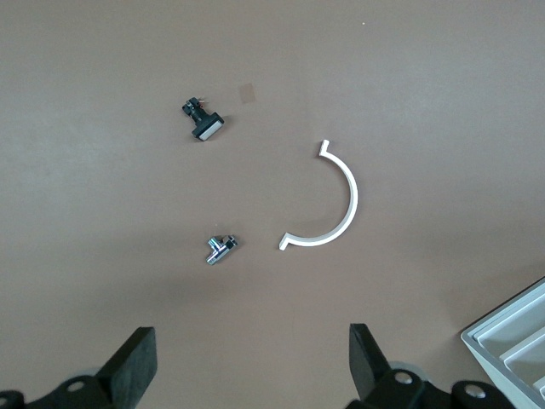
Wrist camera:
Operator: What's the camera depth reading for the spot at column 206, row 154 (m)?
Robot: 0.550
Operator: Give an estimate of the distance between the spot at column 282, row 279 and the spot at column 513, row 131. Measure in m.
Robot: 0.459
Operator: Depth of the spot at column 16, row 222 from the viewer (m)?
Robot: 0.567
Operator: Tell me the distance from the camera to the spot at column 282, row 279. Measure in m.
Robot: 0.578
Operator: is the spot at column 467, row 105 further away than 0.3 meters from cam
Robot: Yes.
Operator: Depth estimate for the spot at column 65, row 135, please. Measure in m.
Robot: 0.548
Operator: Along the viewing direction, how far away is the spot at column 513, row 131 (m)?
Robot: 0.540
Operator: How far do you reckon the spot at column 206, row 154 is from the spot at column 65, row 135 (m)?
Robot: 0.238
